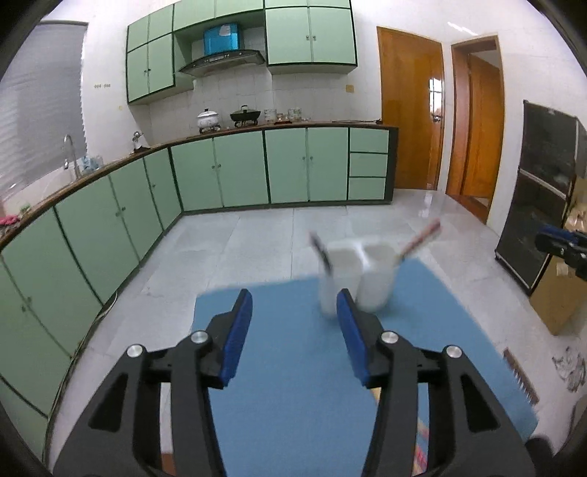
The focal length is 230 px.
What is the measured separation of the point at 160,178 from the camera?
1723 millimetres

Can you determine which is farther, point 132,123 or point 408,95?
point 408,95

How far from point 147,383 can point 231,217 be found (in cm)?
209.0

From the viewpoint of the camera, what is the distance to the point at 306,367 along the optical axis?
330mm

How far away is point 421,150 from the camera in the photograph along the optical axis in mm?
2310

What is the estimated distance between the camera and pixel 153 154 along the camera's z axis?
1.579m

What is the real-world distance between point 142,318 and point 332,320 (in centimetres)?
115.2

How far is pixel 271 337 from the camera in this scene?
38.7cm

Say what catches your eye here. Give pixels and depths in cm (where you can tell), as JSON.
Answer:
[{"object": "white two-cup holder", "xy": [358, 277], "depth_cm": 36.6}, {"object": "blue mat", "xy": [294, 385], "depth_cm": 30.2}, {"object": "dark-handled utensil", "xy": [320, 251]}, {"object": "red-brown chopstick", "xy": [422, 239]}]

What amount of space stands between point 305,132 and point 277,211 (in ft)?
2.545

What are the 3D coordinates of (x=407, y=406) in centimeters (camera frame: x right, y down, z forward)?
(3.3, 4.8, 4.6)

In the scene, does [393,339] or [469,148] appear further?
[469,148]

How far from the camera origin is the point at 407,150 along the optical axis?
232.8 cm

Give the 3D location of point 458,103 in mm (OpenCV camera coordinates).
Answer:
(1983, -1663, 1802)

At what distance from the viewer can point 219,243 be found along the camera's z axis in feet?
5.518

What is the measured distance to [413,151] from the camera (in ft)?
7.624

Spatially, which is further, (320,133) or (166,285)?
(320,133)

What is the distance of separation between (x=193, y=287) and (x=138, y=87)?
2160 millimetres
